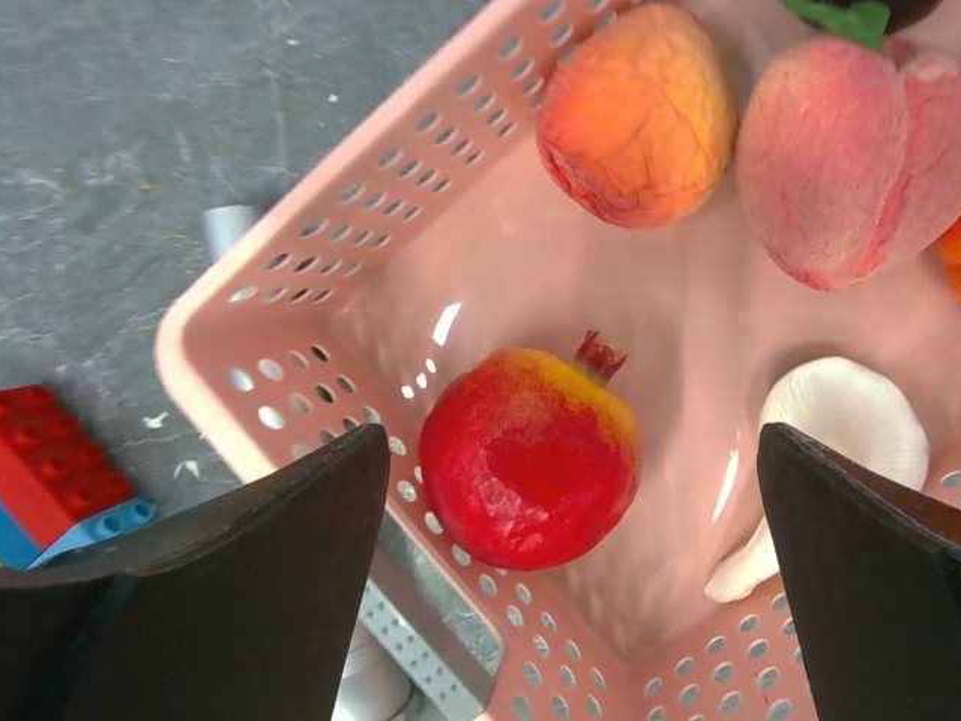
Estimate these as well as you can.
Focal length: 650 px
Question: Which half of the photo, right or left, would you crop off to get rid of the orange-yellow fruit at (637, 113)?
Answer: Right.

Question: Should a rope on the pink basket at (247, 361) be pulled leftwards to centre it in the frame?
Answer: No.

Question: If I push the pink basket at (247, 361) from its left side, will it move toward the centre or away from the centre of the photo?
Answer: Toward the centre.

